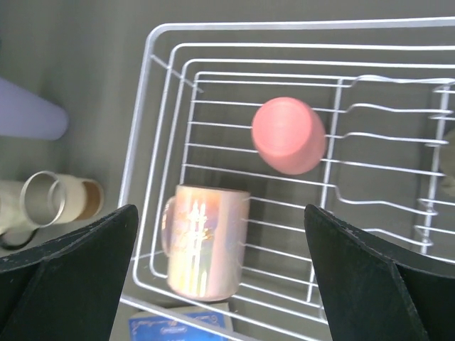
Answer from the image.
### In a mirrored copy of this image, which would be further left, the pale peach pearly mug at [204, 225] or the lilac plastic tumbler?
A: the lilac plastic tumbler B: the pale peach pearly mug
B

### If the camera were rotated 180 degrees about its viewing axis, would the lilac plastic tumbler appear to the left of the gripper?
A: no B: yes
A

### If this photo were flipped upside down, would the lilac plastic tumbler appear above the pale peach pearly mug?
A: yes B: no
B

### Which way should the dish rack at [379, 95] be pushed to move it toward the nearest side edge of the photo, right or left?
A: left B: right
B

